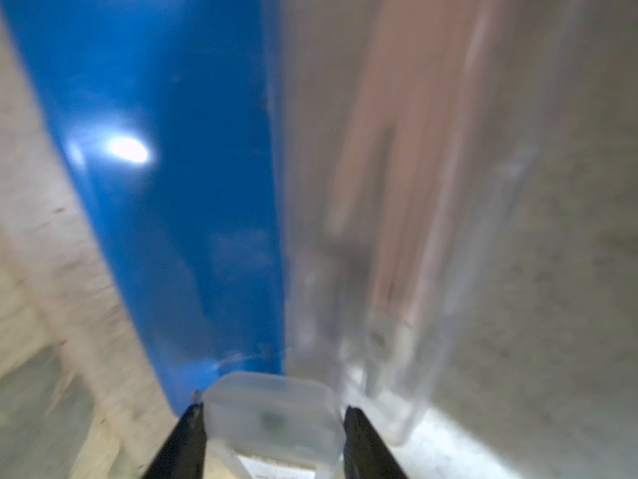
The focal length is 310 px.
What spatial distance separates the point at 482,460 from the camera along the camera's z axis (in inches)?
3.98

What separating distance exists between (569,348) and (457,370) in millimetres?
30

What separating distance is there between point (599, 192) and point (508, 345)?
0.128ft

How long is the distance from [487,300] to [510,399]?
0.088 feet

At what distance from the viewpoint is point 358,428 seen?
8.4 cm

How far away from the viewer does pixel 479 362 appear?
90 mm

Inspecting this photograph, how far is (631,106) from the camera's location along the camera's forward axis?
5.4 centimetres

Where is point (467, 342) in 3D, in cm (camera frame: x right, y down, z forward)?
(4.0, 2.6, 9.0)

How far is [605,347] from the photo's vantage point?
6.9 centimetres

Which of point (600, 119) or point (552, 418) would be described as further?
point (552, 418)

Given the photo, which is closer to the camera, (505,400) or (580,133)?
(580,133)

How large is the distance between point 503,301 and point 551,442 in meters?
0.036

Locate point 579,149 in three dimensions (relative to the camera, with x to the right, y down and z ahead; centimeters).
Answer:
(4.5, -1.4, 6.0)

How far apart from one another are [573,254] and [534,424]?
4.5 centimetres

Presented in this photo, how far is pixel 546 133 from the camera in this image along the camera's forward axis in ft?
0.206

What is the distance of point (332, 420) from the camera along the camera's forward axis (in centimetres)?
8.3

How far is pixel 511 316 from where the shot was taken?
3.13 inches

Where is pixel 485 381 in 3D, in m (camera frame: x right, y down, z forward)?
(0.045, 0.036, 0.091)

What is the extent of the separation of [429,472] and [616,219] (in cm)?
10.4

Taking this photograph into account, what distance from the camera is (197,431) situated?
78mm

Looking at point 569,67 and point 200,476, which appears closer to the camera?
point 569,67
